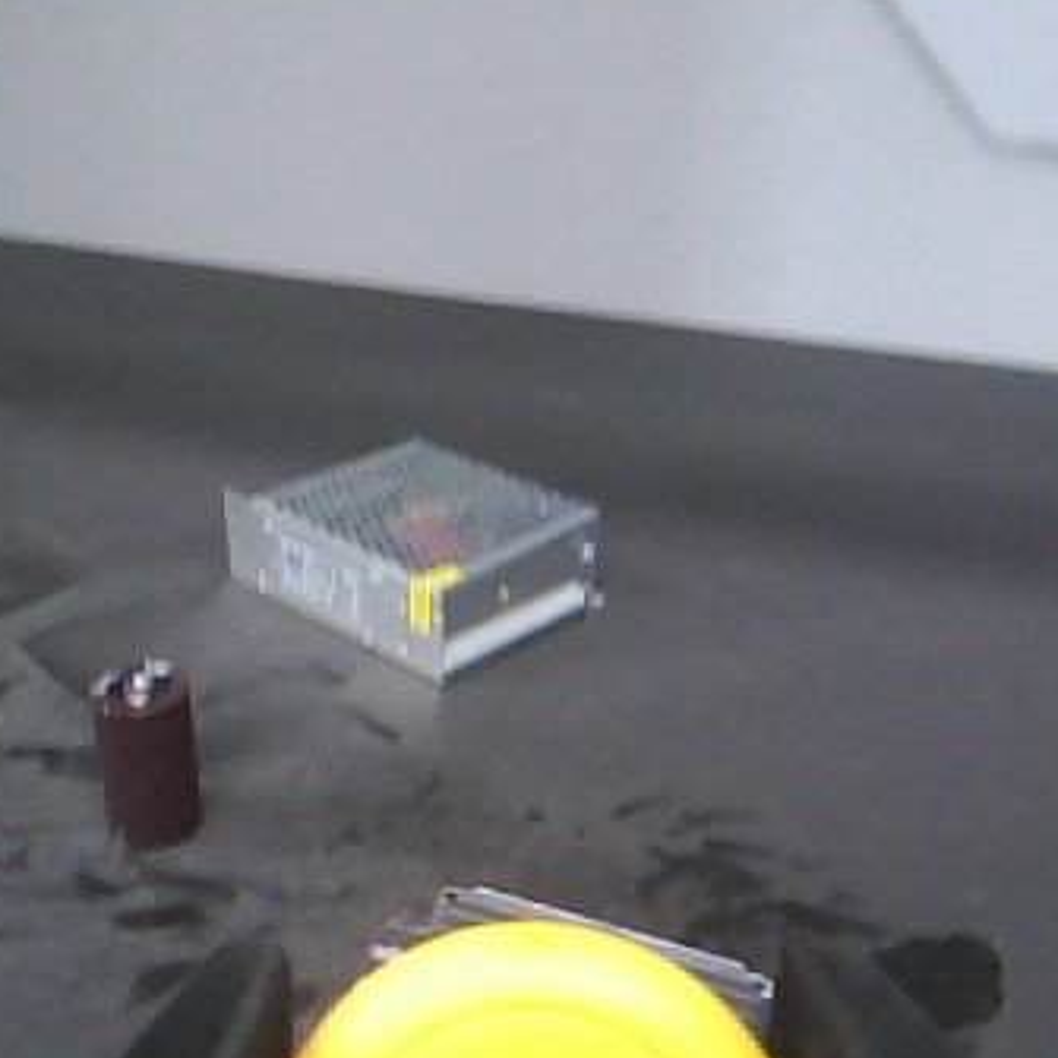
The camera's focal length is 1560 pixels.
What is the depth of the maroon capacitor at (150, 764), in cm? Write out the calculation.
Actual span: about 5.7 cm
Edges: (137, 666), (161, 844)
Span in pixels = sqrt((161 - 137)^2 + (844 - 666)^2) = 180 px
Distance from the camera = focal length * actual span / span in pixels = 1560 * 5.7 / 180 = 49.4 cm
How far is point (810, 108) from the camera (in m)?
0.908
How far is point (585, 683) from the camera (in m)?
0.594
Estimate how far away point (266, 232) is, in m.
1.059
